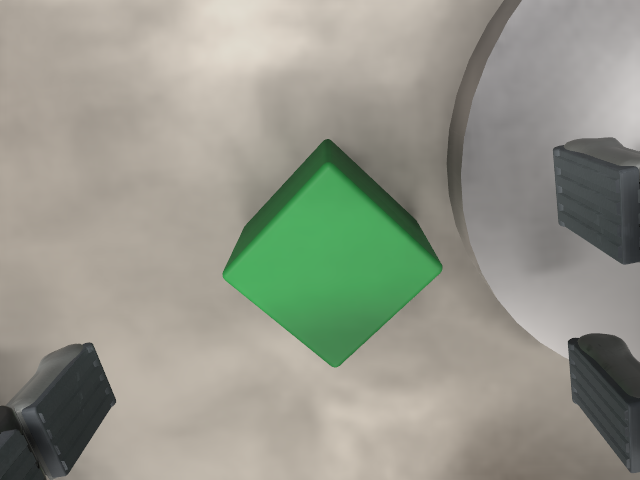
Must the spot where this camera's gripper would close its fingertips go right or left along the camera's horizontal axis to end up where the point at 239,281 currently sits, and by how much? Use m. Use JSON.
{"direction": "left", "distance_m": 0.024}

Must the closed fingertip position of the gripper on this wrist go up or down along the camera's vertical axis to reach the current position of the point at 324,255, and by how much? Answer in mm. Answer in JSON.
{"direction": "up", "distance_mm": 20}

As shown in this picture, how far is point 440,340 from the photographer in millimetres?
203

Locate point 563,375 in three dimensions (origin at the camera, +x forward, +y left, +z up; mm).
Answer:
(208, -96, -54)

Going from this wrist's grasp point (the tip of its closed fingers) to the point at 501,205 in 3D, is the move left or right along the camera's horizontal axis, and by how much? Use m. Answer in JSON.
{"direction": "right", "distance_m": 0.055}

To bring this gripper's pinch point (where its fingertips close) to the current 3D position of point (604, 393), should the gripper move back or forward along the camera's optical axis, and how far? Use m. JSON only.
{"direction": "back", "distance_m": 0.018}

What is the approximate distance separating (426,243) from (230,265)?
58 mm

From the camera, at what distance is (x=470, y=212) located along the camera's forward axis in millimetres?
165

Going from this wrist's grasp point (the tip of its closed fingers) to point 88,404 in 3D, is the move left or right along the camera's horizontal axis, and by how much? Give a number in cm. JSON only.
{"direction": "left", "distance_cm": 6.2}

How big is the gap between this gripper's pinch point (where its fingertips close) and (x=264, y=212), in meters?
0.044

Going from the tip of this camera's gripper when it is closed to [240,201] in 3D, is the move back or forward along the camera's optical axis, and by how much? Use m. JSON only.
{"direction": "forward", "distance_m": 0.041}

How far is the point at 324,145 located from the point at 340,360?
66 mm

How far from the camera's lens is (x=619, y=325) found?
0.580 ft

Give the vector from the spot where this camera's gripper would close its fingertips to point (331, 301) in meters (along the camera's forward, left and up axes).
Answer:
(0.003, -0.002, 0.007)

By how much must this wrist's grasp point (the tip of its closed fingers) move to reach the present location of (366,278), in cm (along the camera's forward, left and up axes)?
(0.1, -1.1, 1.4)

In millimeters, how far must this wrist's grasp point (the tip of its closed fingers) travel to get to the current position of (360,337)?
13

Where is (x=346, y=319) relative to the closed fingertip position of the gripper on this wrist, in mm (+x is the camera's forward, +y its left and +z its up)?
(5, -6, 2)

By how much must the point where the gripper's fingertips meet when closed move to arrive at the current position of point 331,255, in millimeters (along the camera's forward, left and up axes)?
(-1, -2, 20)

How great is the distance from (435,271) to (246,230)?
0.063 metres

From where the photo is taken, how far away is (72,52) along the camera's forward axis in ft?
0.557
